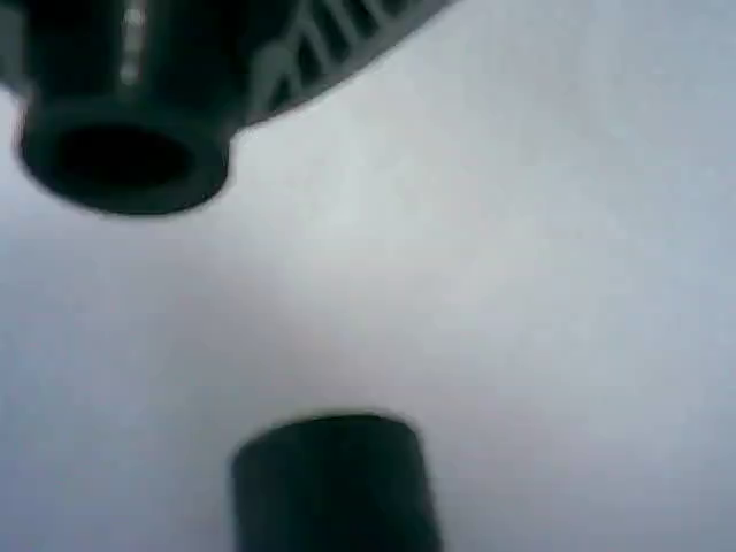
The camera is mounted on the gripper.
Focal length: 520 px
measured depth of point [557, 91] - 132 mm
